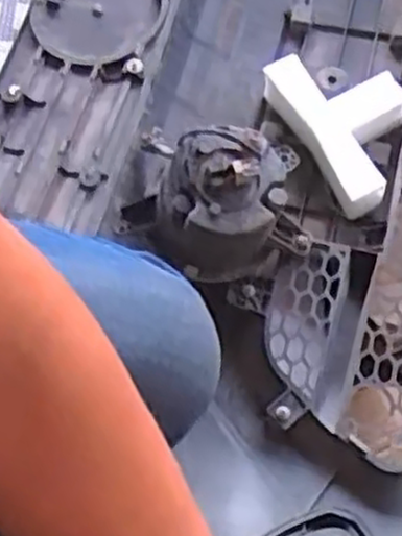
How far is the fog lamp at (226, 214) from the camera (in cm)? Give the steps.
Endpoints: (121, 218), (296, 220)
True size ≈ 15.7 cm
Size in the image = √((296 - 121)² + (220 - 218)²) = 175 px
Focal length ≈ 820 px
Distance from the camera = focal length · true size / size in the image = 820 · 15.7 / 175 = 73.6 cm
